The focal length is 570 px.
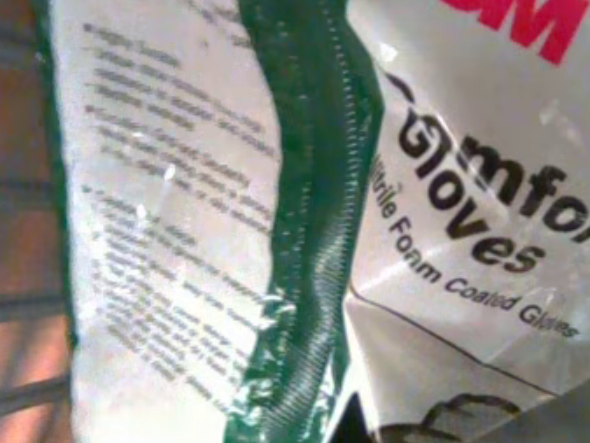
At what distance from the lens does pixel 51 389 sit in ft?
0.68

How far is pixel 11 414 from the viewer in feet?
0.65

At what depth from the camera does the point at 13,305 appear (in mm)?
176

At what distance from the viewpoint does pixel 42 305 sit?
0.18 m

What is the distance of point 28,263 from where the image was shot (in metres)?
0.17

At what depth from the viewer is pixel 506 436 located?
21.8 centimetres

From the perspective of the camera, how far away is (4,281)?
0.557ft

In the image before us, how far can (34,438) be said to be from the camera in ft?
0.69

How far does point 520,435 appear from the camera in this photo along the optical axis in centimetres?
21.6
